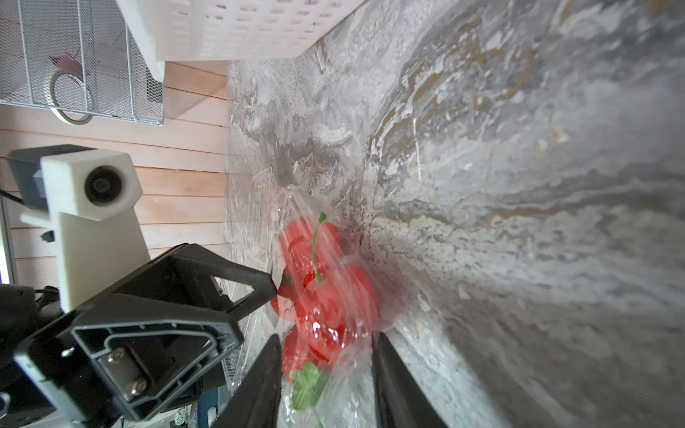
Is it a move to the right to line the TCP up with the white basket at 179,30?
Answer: no
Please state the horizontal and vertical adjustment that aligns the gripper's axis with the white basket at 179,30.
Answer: left 3 inches and up 4 inches
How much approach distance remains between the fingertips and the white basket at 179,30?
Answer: around 3 inches
